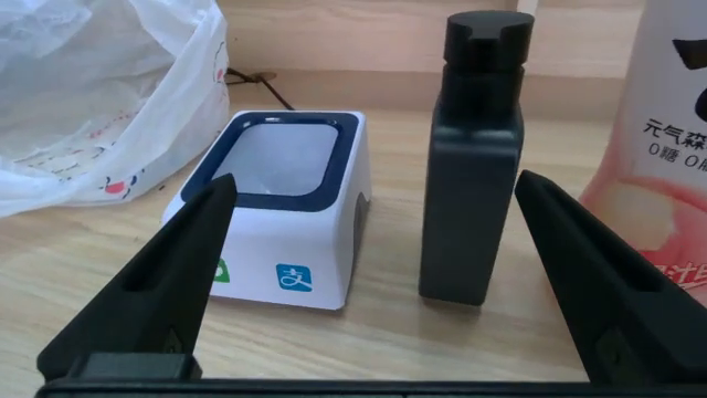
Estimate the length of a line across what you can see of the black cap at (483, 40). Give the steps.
Physical size ~ 2.7 cm
Endpoints: (446, 39), (530, 42)
Size in the image = sqrt((530 - 446)**2 + (42 - 39)**2) = 84 px
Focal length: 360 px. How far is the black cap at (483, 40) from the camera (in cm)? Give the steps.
Distance from the camera = focal length * physical size / size in the image = 360 * 2.7 / 84 = 11.6 cm
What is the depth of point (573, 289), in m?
0.091
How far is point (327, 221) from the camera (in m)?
0.167
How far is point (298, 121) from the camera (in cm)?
23.2
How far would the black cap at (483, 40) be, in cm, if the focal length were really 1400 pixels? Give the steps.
Distance from the camera = focal length * physical size / size in the image = 1400 * 2.7 / 84 = 45.0 cm
